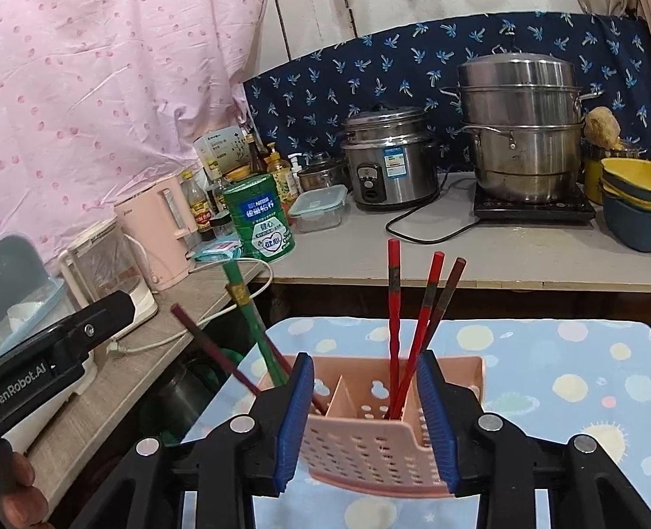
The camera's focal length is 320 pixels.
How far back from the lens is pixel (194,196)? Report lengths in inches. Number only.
40
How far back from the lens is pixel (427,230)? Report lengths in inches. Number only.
28
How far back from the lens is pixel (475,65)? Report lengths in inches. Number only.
21
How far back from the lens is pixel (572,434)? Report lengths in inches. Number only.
9
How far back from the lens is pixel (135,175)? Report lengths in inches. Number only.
32
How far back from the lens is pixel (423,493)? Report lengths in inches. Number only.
10
